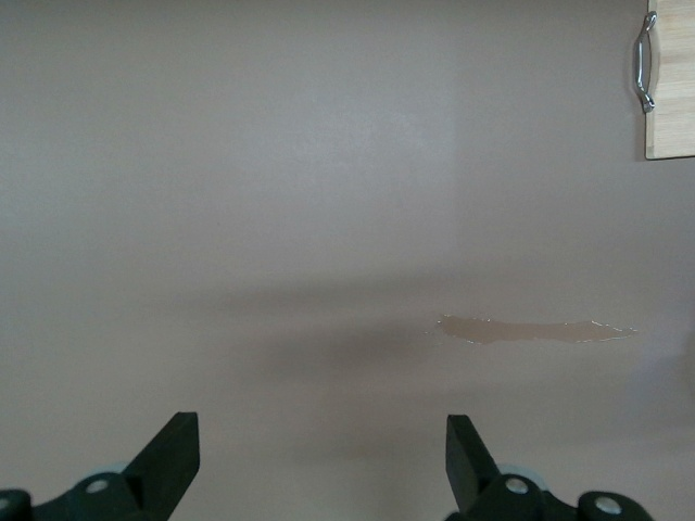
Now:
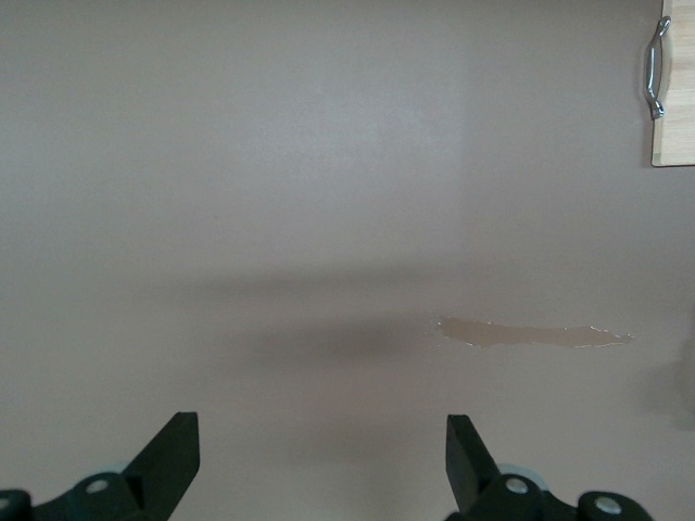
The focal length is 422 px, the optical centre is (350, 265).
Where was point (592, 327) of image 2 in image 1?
[593, 321]
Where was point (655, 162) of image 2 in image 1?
[648, 155]
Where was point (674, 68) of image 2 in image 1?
[663, 62]
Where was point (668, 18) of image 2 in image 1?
[654, 13]
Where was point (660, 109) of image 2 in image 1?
[651, 102]
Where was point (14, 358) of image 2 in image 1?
[30, 367]
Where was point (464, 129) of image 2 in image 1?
[456, 130]
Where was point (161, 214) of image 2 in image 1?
[165, 224]
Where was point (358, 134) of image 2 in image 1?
[352, 139]
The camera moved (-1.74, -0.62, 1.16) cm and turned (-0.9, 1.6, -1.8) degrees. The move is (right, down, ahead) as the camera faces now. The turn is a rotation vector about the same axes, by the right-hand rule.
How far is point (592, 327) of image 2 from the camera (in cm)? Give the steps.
Match in image 1: (593, 321)
Lens distortion: small
Without the rotation = (593, 321) rotated by (0.9, -1.6, 1.8) degrees = (575, 321)
Disparity in x = 575 - 592 = -17 px
Pixels from centre = 575 - 350 = 225 px
Depth = (focal length · move right - pixels from centre · move ahead) / disparity = (422 · (-1.74) - 225 · 1.16) / (-17) = (-734.28 - 261) / (-17) = -995.28 / (-17) = 58.5 cm
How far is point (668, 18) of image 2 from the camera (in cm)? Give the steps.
Match in image 1: (654, 13)
Lens distortion: small
Without the rotation = (654, 13) rotated by (0.9, -1.6, 1.8) degrees = (647, 18)
Disparity in x = 647 - 668 = -21 px
Pixels from centre = 647 - 350 = 297 px
Depth = (focal length · move right - pixels from centre · move ahead) / disparity = (422 · (-1.74) - 297 · 1.16) / (-21) = (-734.28 - 344.52) / (-21) = -1078.8 / (-21) = 51.4 cm
